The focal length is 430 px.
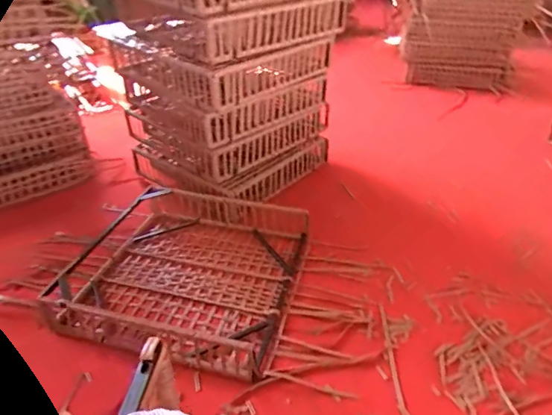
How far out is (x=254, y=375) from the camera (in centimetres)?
110.7

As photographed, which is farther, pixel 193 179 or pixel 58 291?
pixel 193 179

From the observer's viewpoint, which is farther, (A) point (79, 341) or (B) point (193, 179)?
(B) point (193, 179)

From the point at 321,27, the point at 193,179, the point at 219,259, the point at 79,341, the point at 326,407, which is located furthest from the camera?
the point at 193,179

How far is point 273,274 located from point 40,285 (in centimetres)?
74.7

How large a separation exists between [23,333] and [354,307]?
971mm

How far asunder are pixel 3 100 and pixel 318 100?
1.43 m

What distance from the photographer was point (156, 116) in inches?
73.82

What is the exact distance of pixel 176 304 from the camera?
1327mm

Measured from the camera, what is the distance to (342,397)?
1065mm

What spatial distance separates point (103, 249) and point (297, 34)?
3.433 ft

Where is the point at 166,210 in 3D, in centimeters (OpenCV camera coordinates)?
(-42.7, 1.3, 167.0)

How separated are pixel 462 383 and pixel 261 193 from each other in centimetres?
103.3

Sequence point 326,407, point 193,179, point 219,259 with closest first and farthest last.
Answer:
1. point 326,407
2. point 219,259
3. point 193,179

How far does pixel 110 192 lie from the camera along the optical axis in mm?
2034

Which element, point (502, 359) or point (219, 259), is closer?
point (502, 359)

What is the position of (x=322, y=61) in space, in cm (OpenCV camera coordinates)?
(19.3, -60.1, 176.4)

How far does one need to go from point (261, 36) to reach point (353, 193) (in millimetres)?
792

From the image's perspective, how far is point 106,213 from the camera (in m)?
1.76

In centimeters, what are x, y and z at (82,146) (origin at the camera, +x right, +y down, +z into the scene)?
(-93.4, -29.3, 206.4)

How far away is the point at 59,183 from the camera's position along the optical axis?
1888mm

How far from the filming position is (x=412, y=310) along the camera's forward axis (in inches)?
50.35

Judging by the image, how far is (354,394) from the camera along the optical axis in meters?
1.07
